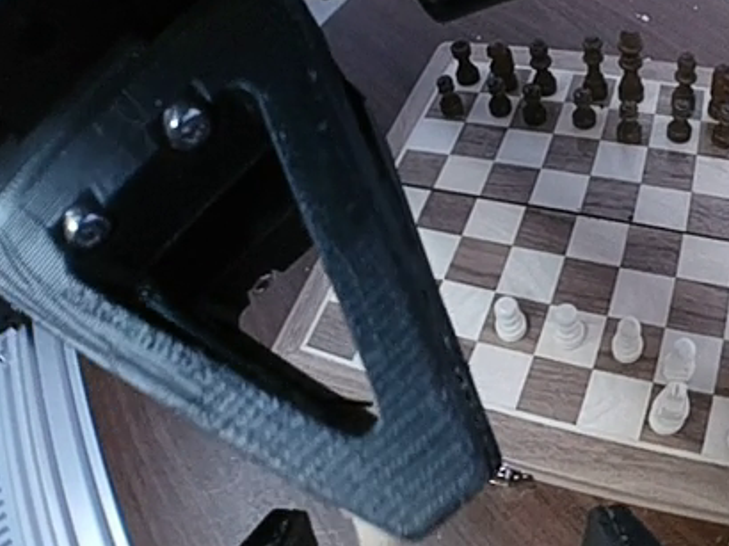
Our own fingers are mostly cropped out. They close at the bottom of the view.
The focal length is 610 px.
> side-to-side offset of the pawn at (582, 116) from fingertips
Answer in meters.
From here, 0.088 meters to the right.
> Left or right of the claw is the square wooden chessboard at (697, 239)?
Right, judging by the image.
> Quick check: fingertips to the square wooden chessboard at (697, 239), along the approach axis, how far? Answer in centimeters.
The square wooden chessboard at (697, 239) is 21.5 centimeters ahead.
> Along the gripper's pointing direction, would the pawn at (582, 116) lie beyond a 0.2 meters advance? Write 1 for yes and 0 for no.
1
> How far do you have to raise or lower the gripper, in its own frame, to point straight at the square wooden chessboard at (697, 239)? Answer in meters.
The gripper's vertical error to the square wooden chessboard at (697, 239), expressed in its own frame, is 0.047 meters down.
